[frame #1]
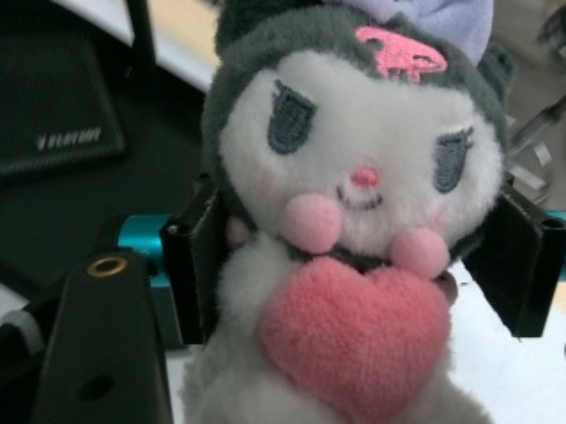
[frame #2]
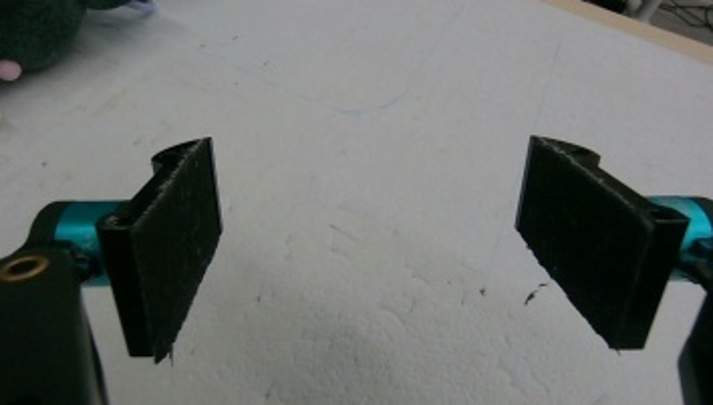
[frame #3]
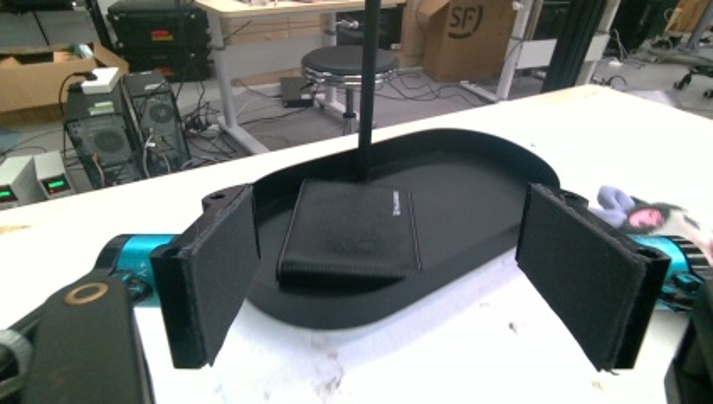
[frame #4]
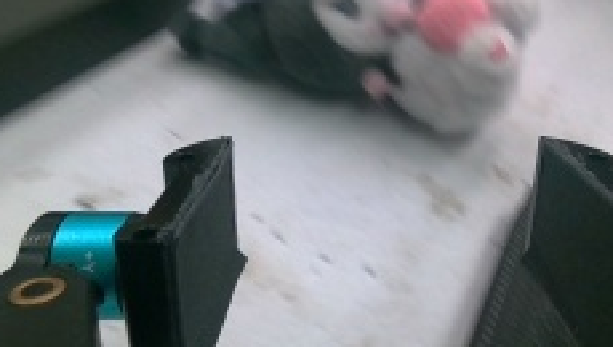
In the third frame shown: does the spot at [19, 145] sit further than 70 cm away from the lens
Yep.
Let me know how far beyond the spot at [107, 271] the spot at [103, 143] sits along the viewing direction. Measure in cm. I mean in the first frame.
16.8
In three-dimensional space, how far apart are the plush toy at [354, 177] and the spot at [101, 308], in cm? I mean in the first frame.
4.8
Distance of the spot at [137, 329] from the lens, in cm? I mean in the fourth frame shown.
7.7
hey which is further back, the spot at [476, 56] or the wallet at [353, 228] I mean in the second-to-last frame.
spot at [476, 56]
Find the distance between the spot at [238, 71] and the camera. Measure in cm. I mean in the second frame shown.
23.2
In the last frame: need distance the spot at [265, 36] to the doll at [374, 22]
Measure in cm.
4.2
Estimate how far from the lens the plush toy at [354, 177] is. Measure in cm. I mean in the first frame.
7.1
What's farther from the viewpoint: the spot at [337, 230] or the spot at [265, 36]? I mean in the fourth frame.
spot at [265, 36]
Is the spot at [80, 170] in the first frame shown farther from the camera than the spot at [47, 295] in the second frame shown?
Yep.
